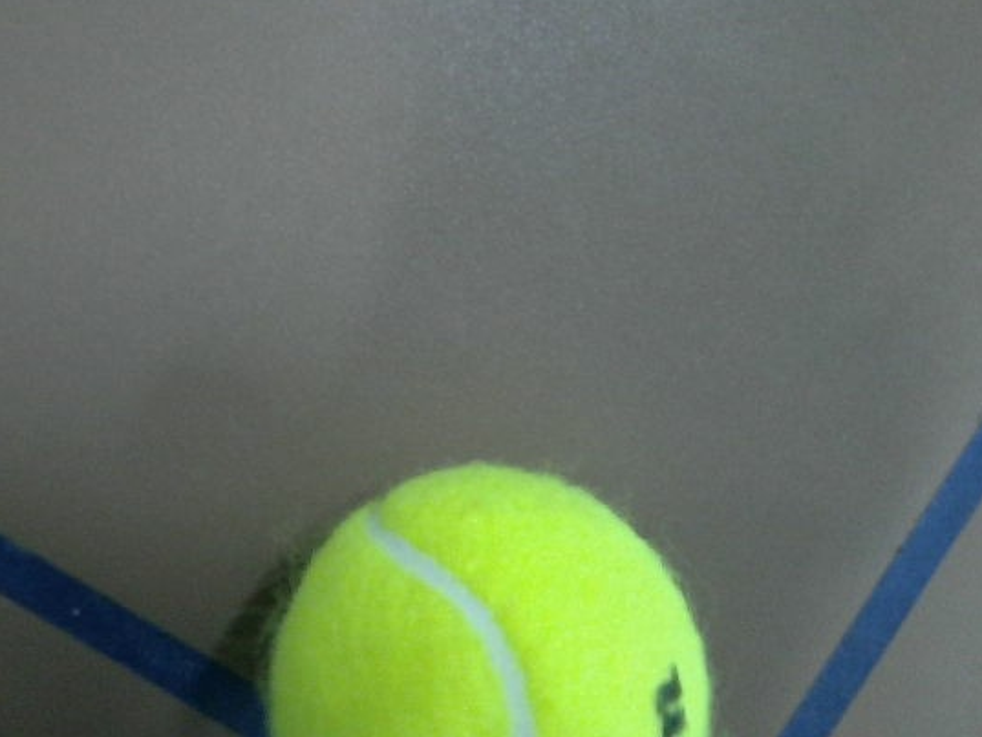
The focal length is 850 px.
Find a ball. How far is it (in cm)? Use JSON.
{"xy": [483, 602], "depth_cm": 11.2}
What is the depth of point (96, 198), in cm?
15.7
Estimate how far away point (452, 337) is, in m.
0.165
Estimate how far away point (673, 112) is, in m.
0.168
